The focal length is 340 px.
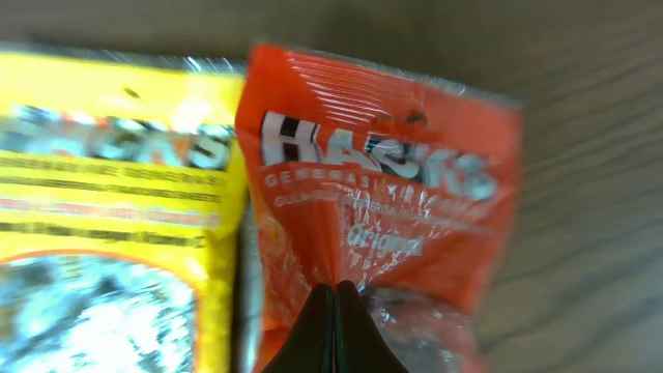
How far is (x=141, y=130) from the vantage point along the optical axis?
129 millimetres

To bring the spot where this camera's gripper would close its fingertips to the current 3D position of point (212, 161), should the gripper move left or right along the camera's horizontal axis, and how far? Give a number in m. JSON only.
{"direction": "left", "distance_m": 0.045}

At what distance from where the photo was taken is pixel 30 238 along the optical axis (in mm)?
123

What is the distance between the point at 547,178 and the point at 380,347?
13.4 centimetres

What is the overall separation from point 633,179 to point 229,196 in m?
0.18

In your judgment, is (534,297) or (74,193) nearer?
(74,193)

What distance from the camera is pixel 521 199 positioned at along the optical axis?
15.3 cm

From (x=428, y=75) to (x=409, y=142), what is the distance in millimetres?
40

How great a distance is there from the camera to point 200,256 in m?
0.13

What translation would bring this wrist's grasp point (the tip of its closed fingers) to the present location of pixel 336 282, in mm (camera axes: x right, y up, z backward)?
(2, 6, -4)

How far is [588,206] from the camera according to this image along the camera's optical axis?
15.3cm

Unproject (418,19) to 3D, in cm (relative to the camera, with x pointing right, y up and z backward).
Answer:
(4.0, 7.5, -15.1)

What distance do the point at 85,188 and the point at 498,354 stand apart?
189 millimetres

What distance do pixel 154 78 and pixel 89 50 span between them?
5.1 cm

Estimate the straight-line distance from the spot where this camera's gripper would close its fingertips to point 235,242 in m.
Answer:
0.06

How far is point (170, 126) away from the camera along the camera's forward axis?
0.13 m

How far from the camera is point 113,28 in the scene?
15.2 centimetres

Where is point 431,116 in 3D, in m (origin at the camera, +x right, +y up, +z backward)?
(0.042, 0.028, -0.135)

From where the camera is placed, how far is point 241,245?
0.15 meters

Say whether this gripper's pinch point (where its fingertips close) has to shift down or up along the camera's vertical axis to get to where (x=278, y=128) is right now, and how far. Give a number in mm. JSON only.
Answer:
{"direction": "up", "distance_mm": 55}

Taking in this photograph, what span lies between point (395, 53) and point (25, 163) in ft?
0.51

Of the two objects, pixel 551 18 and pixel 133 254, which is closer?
pixel 133 254

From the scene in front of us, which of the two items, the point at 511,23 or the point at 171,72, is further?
the point at 511,23

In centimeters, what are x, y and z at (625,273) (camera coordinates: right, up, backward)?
(13.7, -4.1, -15.3)

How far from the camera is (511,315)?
0.506ft
